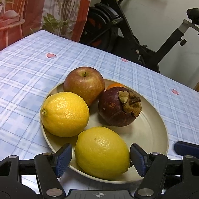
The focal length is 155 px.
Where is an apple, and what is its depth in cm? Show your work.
Location: (84, 85)
Edges: (68, 73), (101, 93)
Size in the image = √((101 − 68)² + (93 − 73)²) = 39 px
Actual size ≈ 5.7 cm
Distance from the camera = focal length × actual size ÷ size in the image = 155 × 5.7 ÷ 39 = 22.7 cm
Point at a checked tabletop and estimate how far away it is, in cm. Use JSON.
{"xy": [5, 99], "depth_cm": 22.0}
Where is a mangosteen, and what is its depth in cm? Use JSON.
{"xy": [120, 108], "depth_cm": 20.0}
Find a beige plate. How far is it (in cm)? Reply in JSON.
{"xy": [156, 127], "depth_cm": 25.0}
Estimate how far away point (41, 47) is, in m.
0.374
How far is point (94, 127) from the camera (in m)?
0.158
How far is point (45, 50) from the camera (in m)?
0.371
